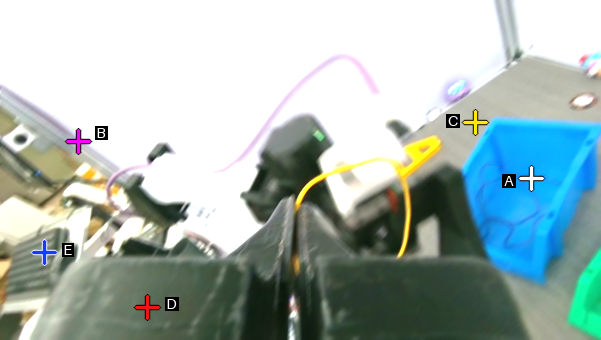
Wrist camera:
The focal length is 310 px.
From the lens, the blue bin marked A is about 56 centimeters away.
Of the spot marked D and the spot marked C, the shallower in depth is the spot marked D.
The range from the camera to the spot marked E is 67 centimeters.
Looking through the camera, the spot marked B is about 71 centimeters away.
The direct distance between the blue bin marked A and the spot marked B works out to 96 centimeters.
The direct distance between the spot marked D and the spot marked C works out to 83 centimeters.
